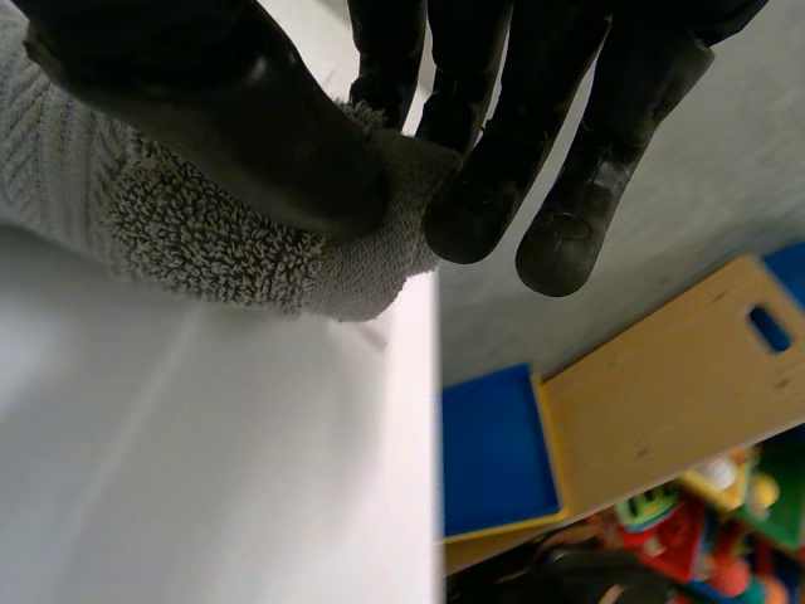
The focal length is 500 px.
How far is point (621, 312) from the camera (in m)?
0.906
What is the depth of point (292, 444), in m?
0.216
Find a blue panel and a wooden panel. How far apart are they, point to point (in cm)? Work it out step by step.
Blue panel: at (497, 454), depth: about 91.2 cm
Wooden panel: at (654, 391), depth: about 81.2 cm
Offset in the image plane: about 27.5 cm
Depth offset = 91.2 - 81.2 = 10.0 cm
Total distance = sqrt(offset in the image plane^2 + depth offset^2) = sqrt(27.5^2 + 10.0^2) = 29.3 cm
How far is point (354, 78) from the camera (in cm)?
52.2
